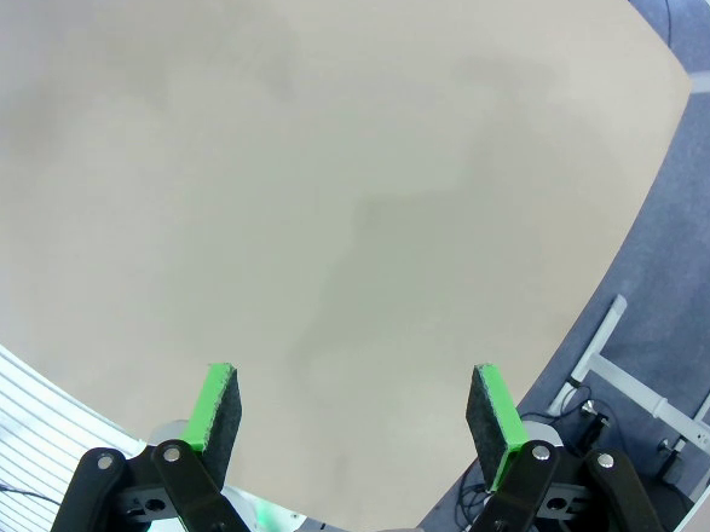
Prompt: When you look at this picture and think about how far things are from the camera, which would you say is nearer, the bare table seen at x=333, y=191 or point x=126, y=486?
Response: point x=126, y=486

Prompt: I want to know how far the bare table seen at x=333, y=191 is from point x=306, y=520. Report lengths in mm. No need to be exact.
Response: roughly 318 mm

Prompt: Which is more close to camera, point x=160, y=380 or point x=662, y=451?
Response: point x=160, y=380

